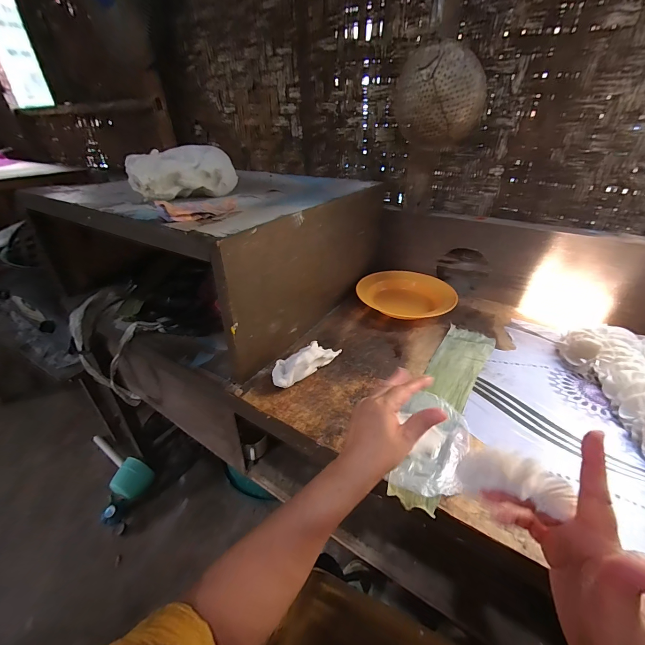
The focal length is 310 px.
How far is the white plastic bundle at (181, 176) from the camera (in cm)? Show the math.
Opposite edges: (127, 177), (235, 169)
Real span: about 20.1 cm
Span in pixels = sqrt((235 - 127)^2 + (177 - 169)^2) = 108 px
Depth = focal length * real span / span in pixels = 310 * 20.1 / 108 = 57.7 cm
